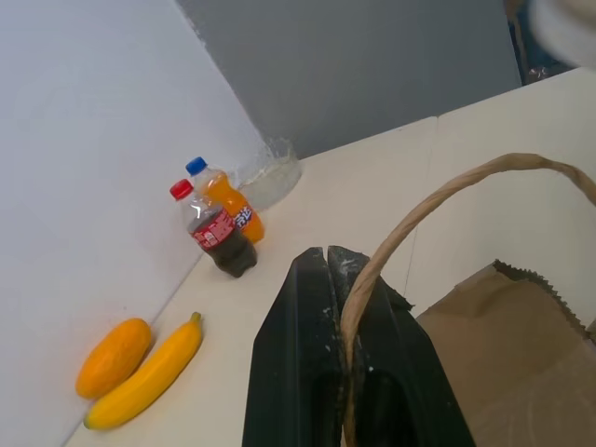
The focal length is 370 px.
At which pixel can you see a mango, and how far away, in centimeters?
(112, 356), 46.4 centimeters

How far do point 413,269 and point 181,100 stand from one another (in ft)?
1.789

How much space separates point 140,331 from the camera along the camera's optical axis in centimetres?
49.5

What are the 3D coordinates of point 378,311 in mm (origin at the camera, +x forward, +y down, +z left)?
(66, 15, -14)

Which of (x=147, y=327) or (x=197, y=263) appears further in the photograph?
(x=197, y=263)

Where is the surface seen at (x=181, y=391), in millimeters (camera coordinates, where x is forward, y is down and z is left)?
(412, 186, 131)

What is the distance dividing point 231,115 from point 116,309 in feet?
1.513

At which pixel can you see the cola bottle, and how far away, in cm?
[215, 233], 48.9 cm

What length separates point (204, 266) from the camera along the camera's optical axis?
623 millimetres

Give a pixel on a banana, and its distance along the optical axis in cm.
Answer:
[150, 372], 42.0 cm

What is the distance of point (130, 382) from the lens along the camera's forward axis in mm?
420

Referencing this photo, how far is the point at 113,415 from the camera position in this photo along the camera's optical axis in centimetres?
41.0

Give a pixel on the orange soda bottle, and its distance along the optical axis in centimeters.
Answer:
[229, 201], 54.5 centimeters

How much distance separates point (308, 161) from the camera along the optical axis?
2.479ft

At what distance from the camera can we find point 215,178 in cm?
53.9

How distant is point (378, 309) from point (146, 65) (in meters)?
0.705

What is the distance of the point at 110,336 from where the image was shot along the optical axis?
48.5 cm

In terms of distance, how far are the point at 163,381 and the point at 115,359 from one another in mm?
87

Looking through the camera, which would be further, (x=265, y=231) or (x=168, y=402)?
(x=265, y=231)

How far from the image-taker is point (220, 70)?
781mm

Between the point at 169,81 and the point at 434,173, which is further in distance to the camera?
the point at 169,81
